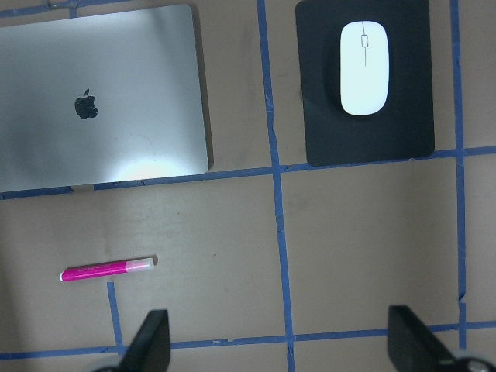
If the camera had to face the white mouse squarely, which way would it rotate, right or left? -> right
If the white mouse slid sideways at a constant speed, which way, left or right, would get it out of the photo sooner? -> right
